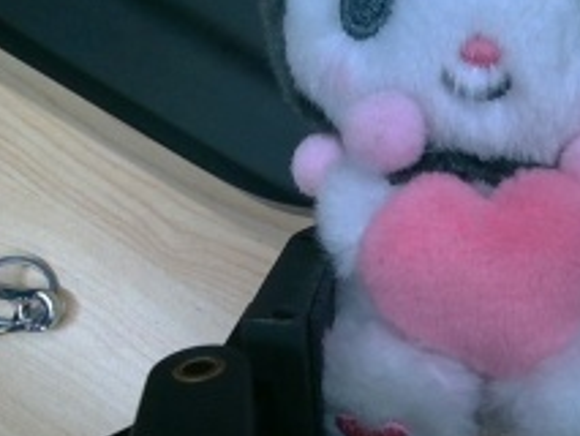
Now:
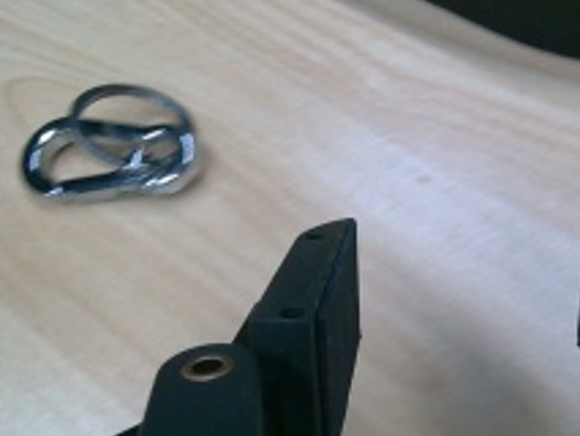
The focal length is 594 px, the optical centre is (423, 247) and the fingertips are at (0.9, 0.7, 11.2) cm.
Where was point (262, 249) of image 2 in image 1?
[115, 361]
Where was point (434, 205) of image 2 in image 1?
[207, 326]
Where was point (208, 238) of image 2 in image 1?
[79, 354]
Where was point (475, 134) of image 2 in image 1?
[229, 275]
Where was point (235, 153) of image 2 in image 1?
[84, 295]
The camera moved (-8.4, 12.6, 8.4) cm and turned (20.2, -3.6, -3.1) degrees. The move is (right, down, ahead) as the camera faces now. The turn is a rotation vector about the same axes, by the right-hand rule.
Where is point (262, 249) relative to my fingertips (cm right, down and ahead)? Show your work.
Same point in image 1: (115, 361)
Lens distortion: small
With the camera's turn undone = (115, 361) rotated by (-20.2, 3.6, 3.1) degrees = (111, 577)
Disparity in y = 577 − 249 = 328 px
Pixels from centre = 577 − 247 = 330 px
Depth = (focal length × move down − pixels from centre × move ahead) / disparity = (594 × 12.6 − 330 × 8.4) / 328 = (7484.4 − 2772) / 328 = 4712.4 / 328 = 14.4 cm
Right of the camera = (x − centre x) × depth / focal length = (262 − 423) × 14.4 / 594 = -3.9 cm
Down from the camera = (y − centre y) × depth / focal length = (249 − 247) × 14.4 / 594 = 0.0 cm
Offset = (right, down, depth) − fingertips = (-3.9, 0.0, 14.4) − (0.9, 0.7, 11.2) = (-4.8, -0.7, 3.2) cm
Between the fingers? no
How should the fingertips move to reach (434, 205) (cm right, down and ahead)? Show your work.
Same point in image 1: (207, 326)
Lens distortion: small
With the camera's turn undone = (207, 326) rotated by (-20.2, 3.6, 3.1) degrees = (216, 542)
Disparity in y = 542 − 205 = 337 px
Pixels from centre = 542 − 247 = 295 px
Depth = (focal length × move down − pixels from centre × move ahead) / disparity = (594 × 12.6 − 295 × 8.4) / 337 = (7484.4 − 2478) / 337 = 5006.4 / 337 = 14.9 cm
Right of the camera = (x − centre x) × depth / focal length = (434 − 423) × 14.9 / 594 = 0.3 cm
Down from the camera = (y − centre y) × depth / focal length = (205 − 247) × 14.9 / 594 = -1.1 cm
Offset = (right, down, depth) − fingertips = (0.3, -1.1, 14.9) − (0.9, 0.7, 11.2) = (-0.6, -1.8, 3.7) cm
Between the fingers? no
